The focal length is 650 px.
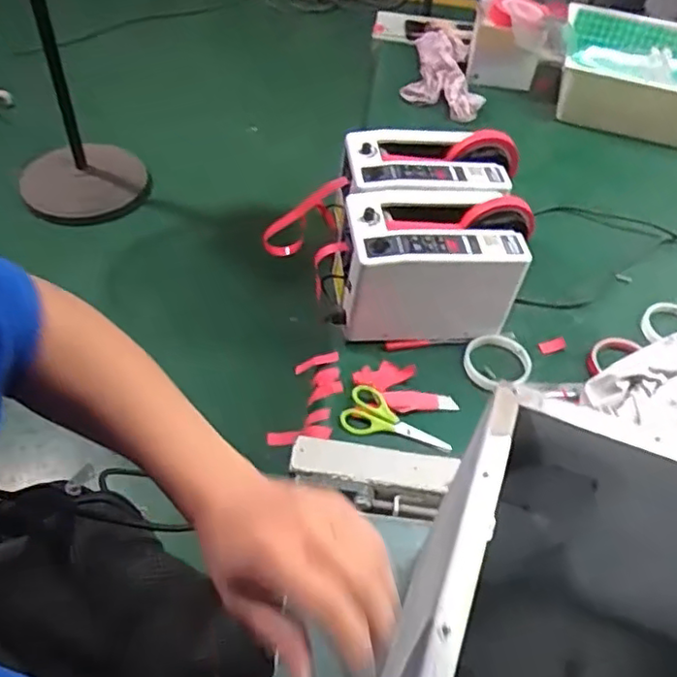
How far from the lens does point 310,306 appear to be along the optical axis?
74.08 inches

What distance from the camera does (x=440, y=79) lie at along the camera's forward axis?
4.006 feet

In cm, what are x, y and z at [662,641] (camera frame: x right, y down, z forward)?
(30.5, 28.5, 60.8)

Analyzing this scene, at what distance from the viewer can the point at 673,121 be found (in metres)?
1.187

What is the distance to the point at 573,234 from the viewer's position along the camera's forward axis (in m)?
1.011

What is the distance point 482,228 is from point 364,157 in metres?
0.192

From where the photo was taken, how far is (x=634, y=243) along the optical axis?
3.349 ft

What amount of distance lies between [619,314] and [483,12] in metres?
0.672

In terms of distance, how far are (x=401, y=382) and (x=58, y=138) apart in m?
1.979

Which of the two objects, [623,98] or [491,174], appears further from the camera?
[623,98]

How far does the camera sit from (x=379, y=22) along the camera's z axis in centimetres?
135.9

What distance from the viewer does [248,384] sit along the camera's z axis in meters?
2.013

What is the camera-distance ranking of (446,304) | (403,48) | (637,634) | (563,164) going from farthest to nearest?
(403,48), (563,164), (446,304), (637,634)

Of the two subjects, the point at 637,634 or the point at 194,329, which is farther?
the point at 194,329

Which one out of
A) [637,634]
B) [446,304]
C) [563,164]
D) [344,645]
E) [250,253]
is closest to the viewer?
[344,645]

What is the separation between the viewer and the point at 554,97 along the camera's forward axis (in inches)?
50.20

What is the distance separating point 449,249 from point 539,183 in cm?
36.3

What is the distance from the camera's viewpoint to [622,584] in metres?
0.568

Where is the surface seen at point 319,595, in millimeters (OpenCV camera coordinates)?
(-8, 114, 287)

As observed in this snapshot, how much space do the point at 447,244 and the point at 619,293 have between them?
335mm

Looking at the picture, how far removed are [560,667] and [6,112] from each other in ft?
8.240

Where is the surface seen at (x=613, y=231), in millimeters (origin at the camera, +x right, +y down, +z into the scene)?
(439, -171, 1035)

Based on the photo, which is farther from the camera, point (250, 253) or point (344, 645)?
point (250, 253)
